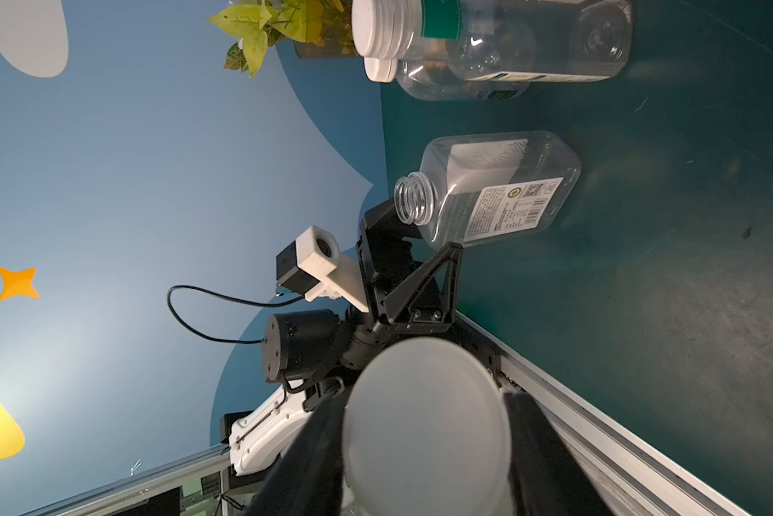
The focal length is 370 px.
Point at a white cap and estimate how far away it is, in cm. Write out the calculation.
Location: (426, 442)
Opposite edges: (343, 452), (509, 435)
Size in pixels = sqrt((509 - 343)^2 + (452 - 435)^2) = 167 px
Physical size ≈ 3.7 cm
Depth = focal length * physical size / size in pixels = 370 * 3.7 / 167 = 8.2 cm
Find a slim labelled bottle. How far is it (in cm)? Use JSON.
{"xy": [488, 190], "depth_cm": 30.0}
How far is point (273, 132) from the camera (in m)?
0.735
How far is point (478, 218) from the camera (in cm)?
32.4
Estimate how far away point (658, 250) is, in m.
0.276
